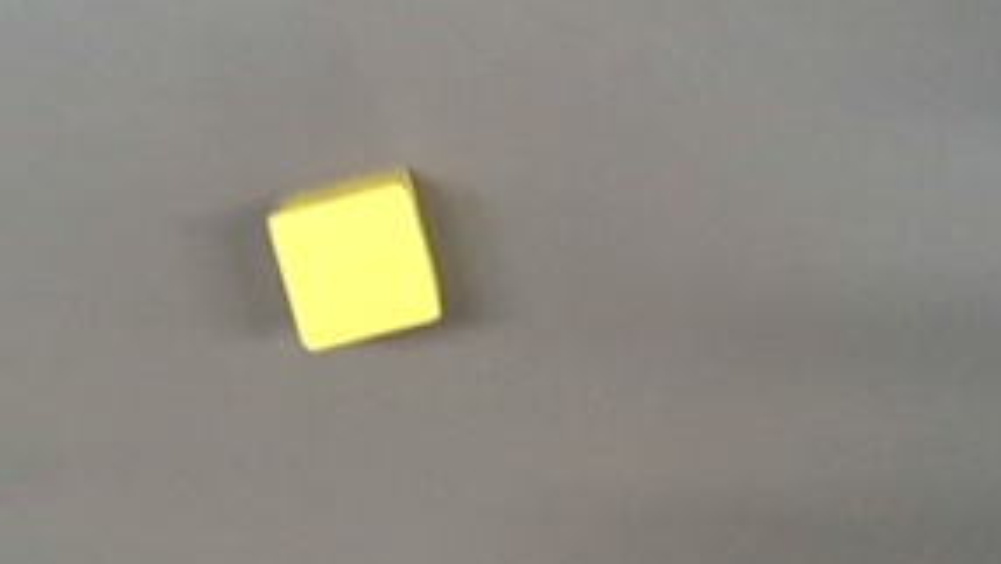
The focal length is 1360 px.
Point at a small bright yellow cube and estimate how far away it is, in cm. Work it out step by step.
Location: (358, 267)
Edge pixels: (336, 187), (374, 333)
Size in the image = √((374 - 336)² + (333 - 187)²) = 151 px
Physical size ≈ 5.2 cm
Distance = focal length × physical size / size in the image = 1360 × 5.2 / 151 = 46.8 cm
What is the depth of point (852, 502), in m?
0.532
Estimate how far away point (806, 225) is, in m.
0.508
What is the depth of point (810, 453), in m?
0.528
